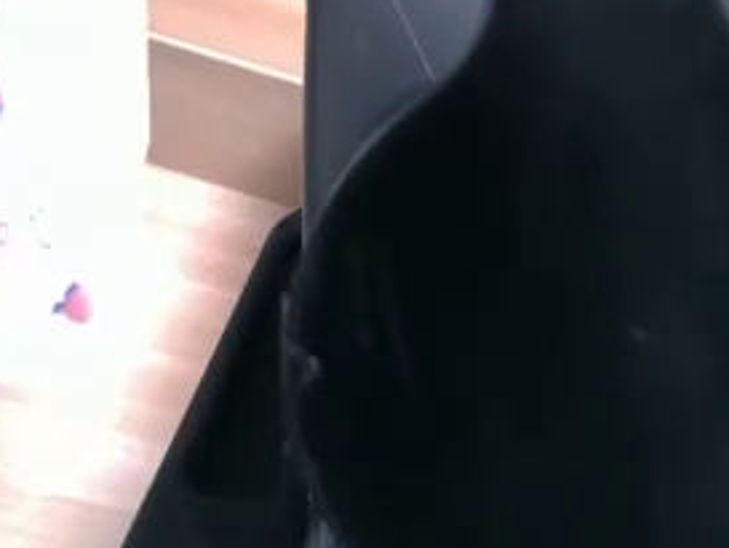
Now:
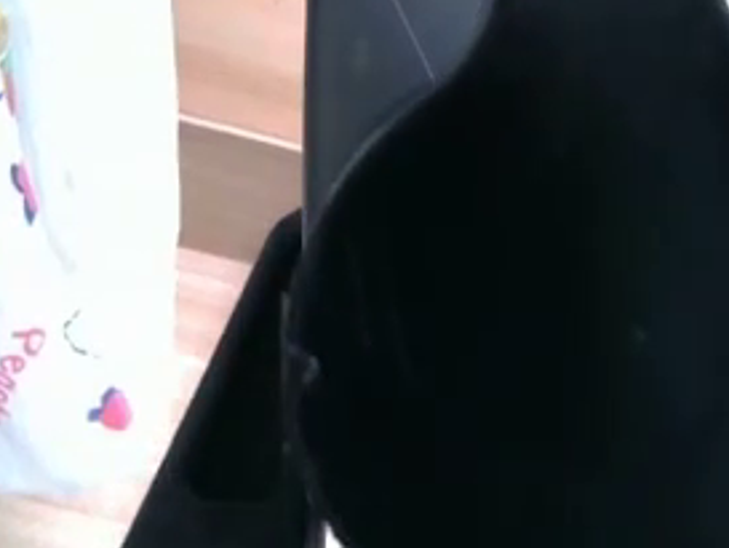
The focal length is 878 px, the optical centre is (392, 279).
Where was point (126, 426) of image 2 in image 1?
[88, 320]
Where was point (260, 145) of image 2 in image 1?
[236, 69]
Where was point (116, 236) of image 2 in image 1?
[86, 144]
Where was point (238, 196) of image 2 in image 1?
[211, 118]
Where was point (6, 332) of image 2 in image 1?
out of view
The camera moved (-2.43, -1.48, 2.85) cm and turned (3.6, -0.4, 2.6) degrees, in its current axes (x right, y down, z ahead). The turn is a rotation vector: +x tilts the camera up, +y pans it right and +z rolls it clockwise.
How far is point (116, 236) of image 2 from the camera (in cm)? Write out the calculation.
In image 1: (86, 144)
Lens distortion: small
Corrected for the turn = (86, 144) rotated by (-3.6, 0.4, -2.6) degrees = (91, 214)
Disparity in x = 91 - 116 = -25 px
Pixels from centre = 91 - 392 = -301 px
Depth = (focal length * move right - pixels from centre * move ahead) / disparity = (878 * (-2.43) - (-301) * 2.85) / (-25) = (-2133.54 - (-857.85)) / (-25) = -1275.69 / (-25) = 51.0 cm
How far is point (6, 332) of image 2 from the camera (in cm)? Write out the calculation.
In image 1: out of view, so can't triangulate
Estimated depth ~ 38.0 cm
